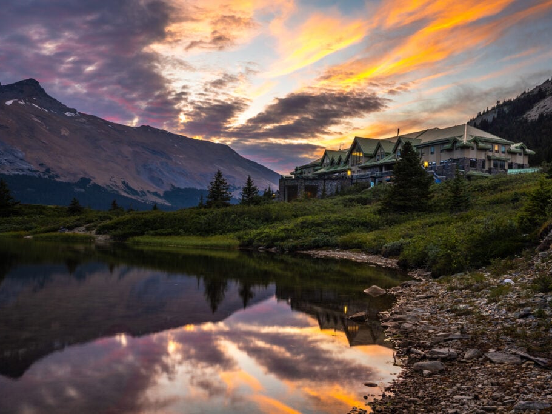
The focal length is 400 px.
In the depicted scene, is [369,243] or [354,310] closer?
[354,310]

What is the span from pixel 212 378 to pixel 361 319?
23.7 feet

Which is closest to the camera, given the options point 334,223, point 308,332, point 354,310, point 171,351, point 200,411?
point 200,411

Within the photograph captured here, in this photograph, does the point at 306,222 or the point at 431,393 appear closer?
the point at 431,393

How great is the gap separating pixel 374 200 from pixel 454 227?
29.3 metres

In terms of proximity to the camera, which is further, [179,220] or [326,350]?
[179,220]

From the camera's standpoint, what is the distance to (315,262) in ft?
113

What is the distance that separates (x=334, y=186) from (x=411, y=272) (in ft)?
174

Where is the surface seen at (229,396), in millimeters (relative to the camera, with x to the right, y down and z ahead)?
(-973, 3996, 8452)

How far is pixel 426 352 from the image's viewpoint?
10.7 metres

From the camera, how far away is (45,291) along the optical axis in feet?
62.7

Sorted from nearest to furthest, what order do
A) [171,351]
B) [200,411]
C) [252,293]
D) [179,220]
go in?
[200,411] → [171,351] → [252,293] → [179,220]

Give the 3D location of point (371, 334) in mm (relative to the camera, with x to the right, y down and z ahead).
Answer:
(3113, 4141, 13049)

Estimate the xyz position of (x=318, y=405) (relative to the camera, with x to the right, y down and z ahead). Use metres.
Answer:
(0.86, 4.02, 8.11)

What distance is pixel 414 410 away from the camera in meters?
7.41

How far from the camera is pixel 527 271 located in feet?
52.0

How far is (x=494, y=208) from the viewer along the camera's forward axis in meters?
35.8

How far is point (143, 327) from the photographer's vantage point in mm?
13603

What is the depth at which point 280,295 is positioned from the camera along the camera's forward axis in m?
20.4

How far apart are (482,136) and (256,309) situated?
64514mm

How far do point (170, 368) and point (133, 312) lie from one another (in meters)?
6.62

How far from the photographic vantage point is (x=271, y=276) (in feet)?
87.4

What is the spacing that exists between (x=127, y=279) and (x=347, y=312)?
14121mm
